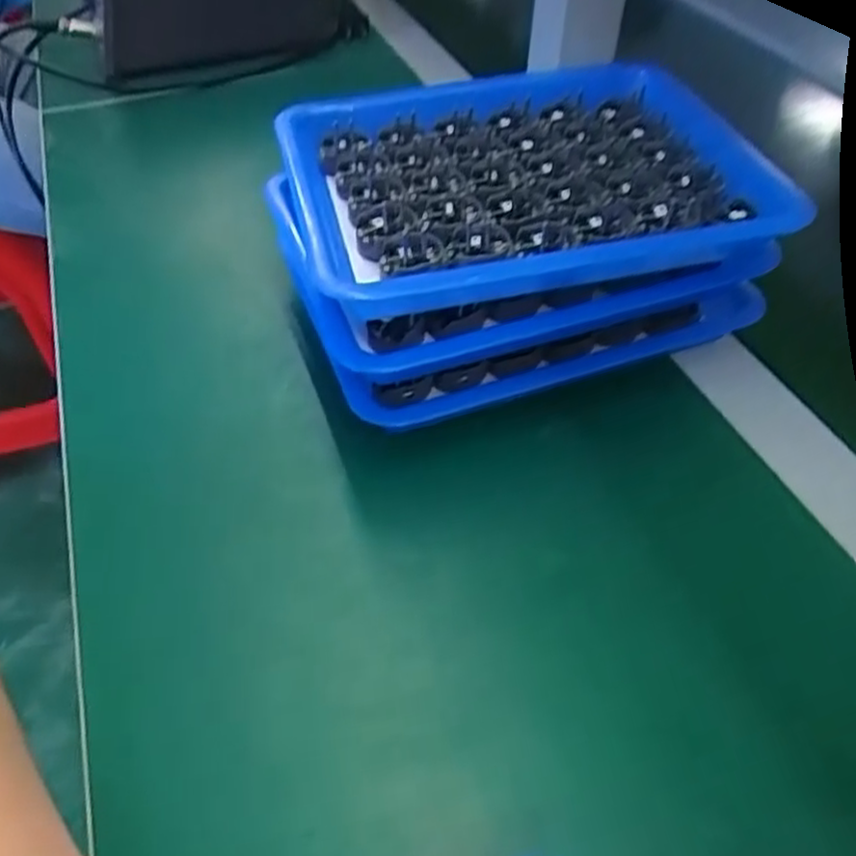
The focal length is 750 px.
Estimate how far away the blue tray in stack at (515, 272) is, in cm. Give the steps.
Edge pixels: (307, 249), (784, 174)
True size ~ 23.4 cm
Size in pixels = sqrt((784 - 307)**2 + (249 - 174)**2) = 483 px
Depth = focal length * true size / size in pixels = 750 * 23.4 / 483 = 36.3 cm
